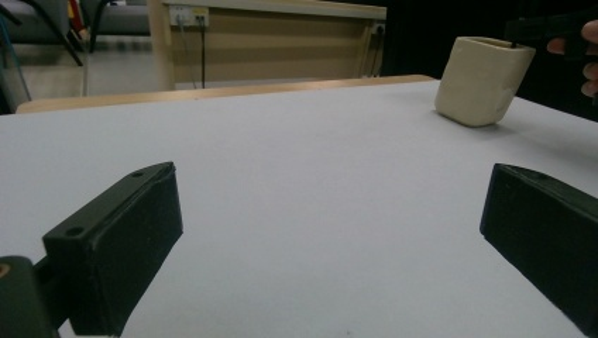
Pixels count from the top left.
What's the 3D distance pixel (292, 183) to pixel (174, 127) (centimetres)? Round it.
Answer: 16 cm
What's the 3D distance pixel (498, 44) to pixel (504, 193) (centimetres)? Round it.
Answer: 45 cm
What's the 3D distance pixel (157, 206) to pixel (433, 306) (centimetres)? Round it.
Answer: 17 cm
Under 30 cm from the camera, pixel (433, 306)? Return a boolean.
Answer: true
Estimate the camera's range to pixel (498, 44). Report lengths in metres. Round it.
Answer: 0.43 m
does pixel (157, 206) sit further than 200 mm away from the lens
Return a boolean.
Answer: false
